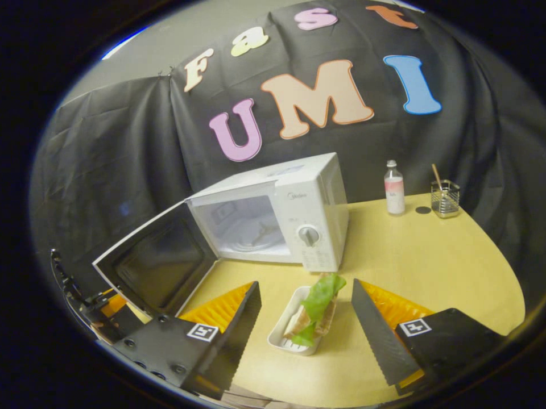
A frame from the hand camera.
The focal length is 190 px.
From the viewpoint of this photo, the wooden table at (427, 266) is 25 centimeters away.
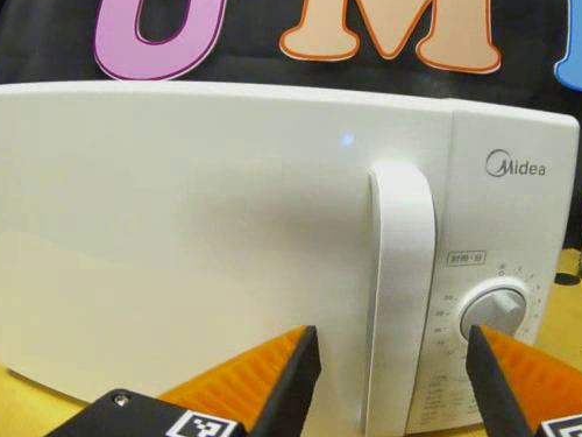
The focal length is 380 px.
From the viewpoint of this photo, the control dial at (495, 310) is 15 centimeters away.
